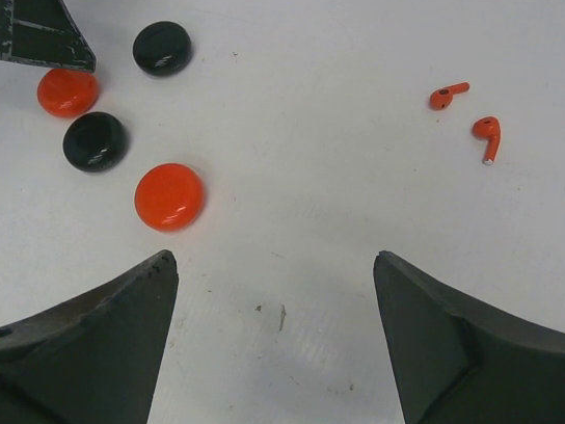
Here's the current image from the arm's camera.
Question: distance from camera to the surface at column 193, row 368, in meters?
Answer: Estimated at 0.251 meters.

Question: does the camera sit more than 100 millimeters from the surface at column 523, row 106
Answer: yes

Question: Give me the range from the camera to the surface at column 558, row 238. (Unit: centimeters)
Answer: Its depth is about 24.5 centimeters.

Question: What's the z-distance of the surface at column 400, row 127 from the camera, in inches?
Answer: Roughly 11.3 inches.

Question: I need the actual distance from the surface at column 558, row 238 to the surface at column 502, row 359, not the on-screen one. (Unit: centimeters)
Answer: My estimate is 22.1 centimeters.

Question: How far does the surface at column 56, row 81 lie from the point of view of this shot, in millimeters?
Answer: Estimated at 328 millimeters.

